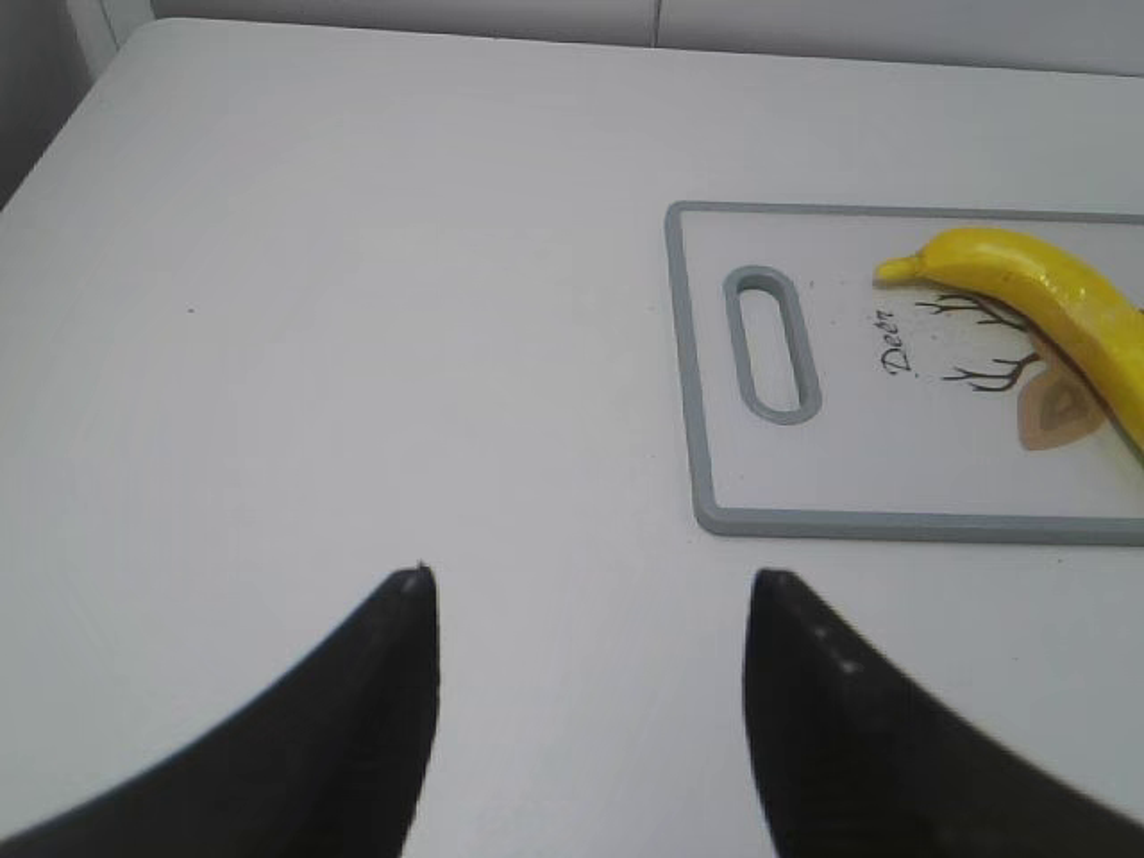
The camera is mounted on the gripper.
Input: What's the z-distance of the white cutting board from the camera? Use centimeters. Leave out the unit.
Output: 42.5
